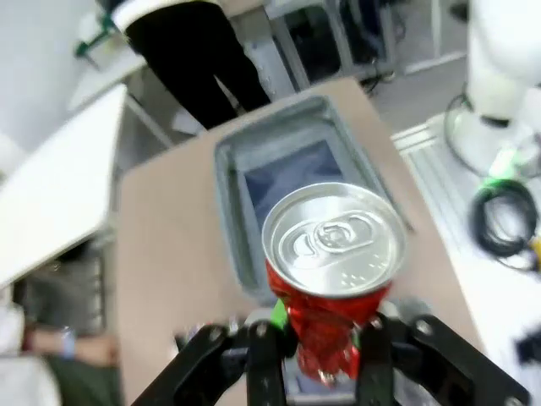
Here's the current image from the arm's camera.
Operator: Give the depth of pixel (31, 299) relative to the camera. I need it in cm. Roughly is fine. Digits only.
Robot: 181
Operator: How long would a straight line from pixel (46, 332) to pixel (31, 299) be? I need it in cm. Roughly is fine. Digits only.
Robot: 195
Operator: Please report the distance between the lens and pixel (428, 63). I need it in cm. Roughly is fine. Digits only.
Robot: 164
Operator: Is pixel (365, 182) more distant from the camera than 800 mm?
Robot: nope
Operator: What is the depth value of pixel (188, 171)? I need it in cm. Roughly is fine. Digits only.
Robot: 62
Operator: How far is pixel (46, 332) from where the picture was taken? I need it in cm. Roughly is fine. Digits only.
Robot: 50
